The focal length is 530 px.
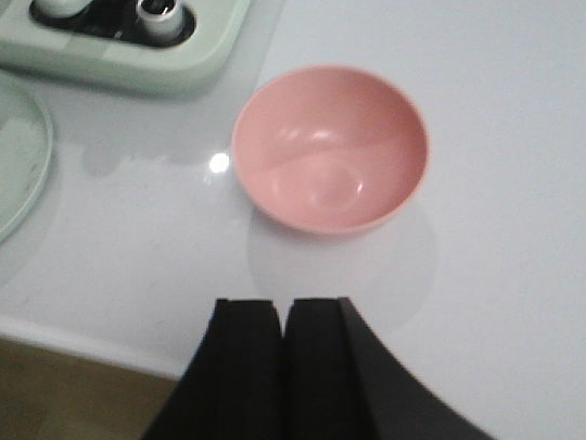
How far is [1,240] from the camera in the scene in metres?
0.382

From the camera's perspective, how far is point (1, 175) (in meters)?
0.406

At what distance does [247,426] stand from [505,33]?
0.499 meters

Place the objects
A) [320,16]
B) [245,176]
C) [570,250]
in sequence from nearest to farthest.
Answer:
[245,176] → [570,250] → [320,16]

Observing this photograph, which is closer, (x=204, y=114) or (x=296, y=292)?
(x=296, y=292)

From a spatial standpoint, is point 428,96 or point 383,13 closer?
point 428,96

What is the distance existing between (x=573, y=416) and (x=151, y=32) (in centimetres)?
38.5

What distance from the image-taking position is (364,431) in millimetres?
77

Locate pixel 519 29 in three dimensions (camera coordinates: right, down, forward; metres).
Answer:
(0.206, -0.173, 0.491)

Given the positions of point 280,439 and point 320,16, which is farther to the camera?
point 320,16

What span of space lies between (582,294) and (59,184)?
0.389m

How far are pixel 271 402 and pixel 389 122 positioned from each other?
14.05 inches

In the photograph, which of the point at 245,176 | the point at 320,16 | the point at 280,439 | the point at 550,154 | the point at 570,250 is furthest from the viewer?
the point at 320,16

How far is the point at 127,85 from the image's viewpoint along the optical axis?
0.412m

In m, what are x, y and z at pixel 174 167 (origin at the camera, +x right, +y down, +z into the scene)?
(-0.094, -0.041, 0.419)

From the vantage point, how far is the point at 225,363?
9.0 centimetres

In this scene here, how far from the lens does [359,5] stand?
1.648ft

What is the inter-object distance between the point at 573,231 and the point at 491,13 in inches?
8.79

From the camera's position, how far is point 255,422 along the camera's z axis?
0.077 meters

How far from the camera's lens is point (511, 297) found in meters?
0.379

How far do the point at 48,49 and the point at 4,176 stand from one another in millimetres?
103

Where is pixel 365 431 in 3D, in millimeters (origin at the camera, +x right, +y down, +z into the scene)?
(10, 29, 77)

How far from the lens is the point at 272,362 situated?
0.093 metres
